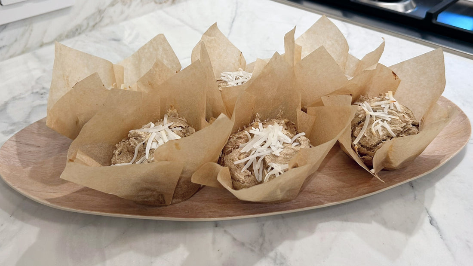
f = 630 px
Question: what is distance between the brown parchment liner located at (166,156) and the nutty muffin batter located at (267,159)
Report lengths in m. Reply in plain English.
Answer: The distance from the brown parchment liner located at (166,156) to the nutty muffin batter located at (267,159) is 0.075 m.

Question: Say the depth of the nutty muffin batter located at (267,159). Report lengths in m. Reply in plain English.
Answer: The distance from the camera to the nutty muffin batter located at (267,159) is 0.470 m.

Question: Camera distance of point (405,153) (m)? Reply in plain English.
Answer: The camera sees point (405,153) at a depth of 0.485 m.

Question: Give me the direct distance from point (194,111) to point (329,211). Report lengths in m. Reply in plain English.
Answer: The real-world distance between point (194,111) and point (329,211) is approximately 0.138 m.

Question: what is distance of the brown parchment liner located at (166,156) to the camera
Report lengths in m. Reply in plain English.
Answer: The depth of the brown parchment liner located at (166,156) is 0.452 m.

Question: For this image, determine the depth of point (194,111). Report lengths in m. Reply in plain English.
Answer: The estimated depth of point (194,111) from the camera is 0.525 m.

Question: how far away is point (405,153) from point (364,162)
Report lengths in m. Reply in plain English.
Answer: Point (364,162) and point (405,153) are 0.037 m apart.

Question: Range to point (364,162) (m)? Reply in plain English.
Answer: From the viewpoint of this photo, point (364,162) is 0.510 m away.

